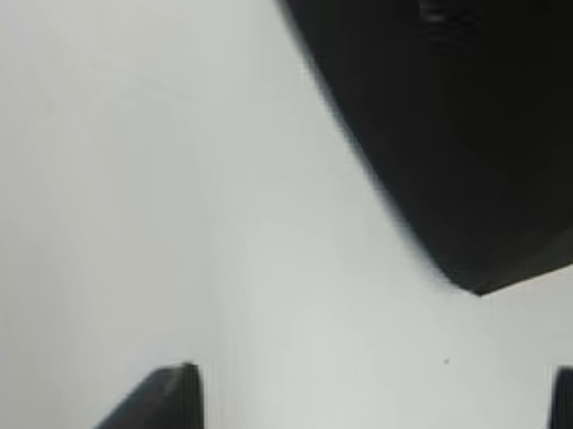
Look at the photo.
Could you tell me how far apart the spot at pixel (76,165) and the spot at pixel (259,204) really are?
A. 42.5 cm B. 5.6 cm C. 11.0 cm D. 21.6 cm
B

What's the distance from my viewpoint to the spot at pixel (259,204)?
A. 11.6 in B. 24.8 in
A

